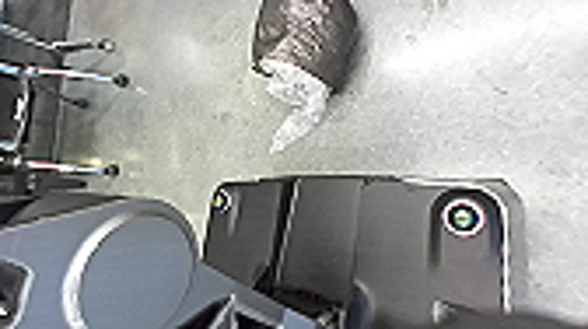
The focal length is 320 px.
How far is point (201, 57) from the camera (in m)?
1.354
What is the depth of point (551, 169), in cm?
65.8
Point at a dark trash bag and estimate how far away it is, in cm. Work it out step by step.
Position in the image: (306, 26)
Edges: (256, 25), (351, 48)
Size in the image = √((351 - 256)² + (48 - 25)²) = 98 px
True size ≈ 27.8 cm
Depth = focal length × true size / size in the image = 320 × 27.8 / 98 = 90.8 cm
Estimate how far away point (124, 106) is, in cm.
167.4
